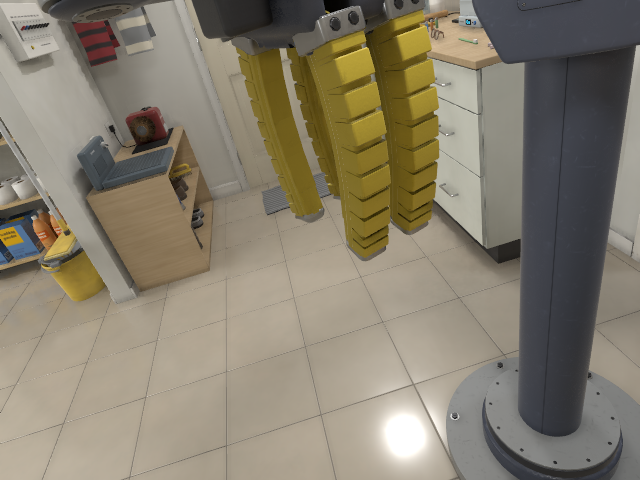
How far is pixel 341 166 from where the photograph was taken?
190mm

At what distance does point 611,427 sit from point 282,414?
0.966 meters

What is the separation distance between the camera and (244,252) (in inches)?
97.64

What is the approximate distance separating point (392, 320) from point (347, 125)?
1.643 metres

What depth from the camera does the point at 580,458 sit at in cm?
101.7

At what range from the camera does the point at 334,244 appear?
2330 mm

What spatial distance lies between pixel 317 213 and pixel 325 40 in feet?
0.395

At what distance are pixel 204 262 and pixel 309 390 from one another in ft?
3.615

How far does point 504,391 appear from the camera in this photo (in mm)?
1208

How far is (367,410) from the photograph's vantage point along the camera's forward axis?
141.9 cm

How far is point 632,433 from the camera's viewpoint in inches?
44.32

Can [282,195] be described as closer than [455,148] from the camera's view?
No

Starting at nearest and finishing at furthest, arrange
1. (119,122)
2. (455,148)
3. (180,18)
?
(455,148)
(180,18)
(119,122)

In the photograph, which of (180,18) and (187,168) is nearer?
(180,18)

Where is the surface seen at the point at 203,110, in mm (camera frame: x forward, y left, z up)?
(2926, 801, 890)

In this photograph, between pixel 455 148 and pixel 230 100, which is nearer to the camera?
pixel 455 148

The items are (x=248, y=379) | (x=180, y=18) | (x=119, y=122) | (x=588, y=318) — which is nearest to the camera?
(x=588, y=318)

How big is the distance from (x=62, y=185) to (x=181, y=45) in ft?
4.176

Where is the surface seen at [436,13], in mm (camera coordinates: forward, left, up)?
(2368, -648, 1261)

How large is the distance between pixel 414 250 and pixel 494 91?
857 millimetres

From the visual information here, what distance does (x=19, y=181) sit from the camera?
8.711 feet

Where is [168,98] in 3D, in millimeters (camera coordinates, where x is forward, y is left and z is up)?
(2847, 1014, 947)

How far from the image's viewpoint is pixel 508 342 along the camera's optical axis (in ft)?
4.982
